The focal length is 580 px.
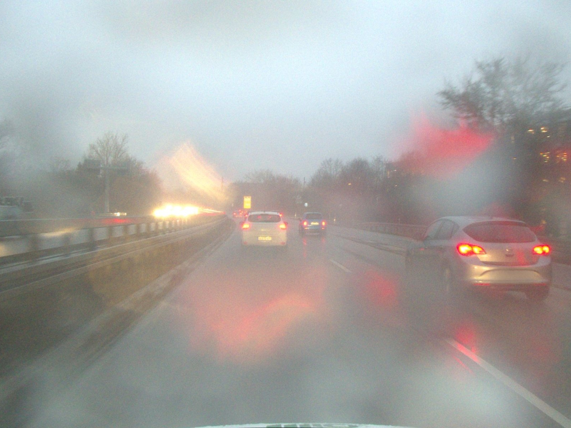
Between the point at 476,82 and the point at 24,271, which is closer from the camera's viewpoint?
the point at 24,271

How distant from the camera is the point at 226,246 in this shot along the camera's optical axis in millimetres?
20117

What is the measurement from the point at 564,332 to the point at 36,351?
7.46 m

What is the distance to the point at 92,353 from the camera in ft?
20.6

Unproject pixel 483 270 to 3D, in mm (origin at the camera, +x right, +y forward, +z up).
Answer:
(3133, 9149, -849)

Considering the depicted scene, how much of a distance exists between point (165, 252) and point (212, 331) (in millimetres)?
11272

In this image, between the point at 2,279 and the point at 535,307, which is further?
the point at 535,307

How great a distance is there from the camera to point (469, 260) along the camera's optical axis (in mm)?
9345

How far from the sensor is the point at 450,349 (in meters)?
6.64

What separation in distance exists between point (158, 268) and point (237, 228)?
5634 mm

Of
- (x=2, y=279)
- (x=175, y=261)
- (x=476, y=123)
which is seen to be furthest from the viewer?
(x=476, y=123)

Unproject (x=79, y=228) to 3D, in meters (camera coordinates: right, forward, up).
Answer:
(-3.19, 8.91, -0.22)

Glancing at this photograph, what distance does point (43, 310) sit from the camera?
788 cm

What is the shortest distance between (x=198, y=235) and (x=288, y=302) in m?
10.4

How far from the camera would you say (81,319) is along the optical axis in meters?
7.76

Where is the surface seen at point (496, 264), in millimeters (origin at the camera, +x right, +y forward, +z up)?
(3337, 9118, -764)

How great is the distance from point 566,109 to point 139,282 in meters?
24.4

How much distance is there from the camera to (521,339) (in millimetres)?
8894

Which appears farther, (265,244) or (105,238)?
(265,244)

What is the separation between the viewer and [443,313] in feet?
30.0

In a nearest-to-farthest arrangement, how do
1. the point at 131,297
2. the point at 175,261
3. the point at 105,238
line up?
the point at 131,297, the point at 105,238, the point at 175,261

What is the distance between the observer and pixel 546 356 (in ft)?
25.8

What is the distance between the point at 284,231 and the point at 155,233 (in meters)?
4.96
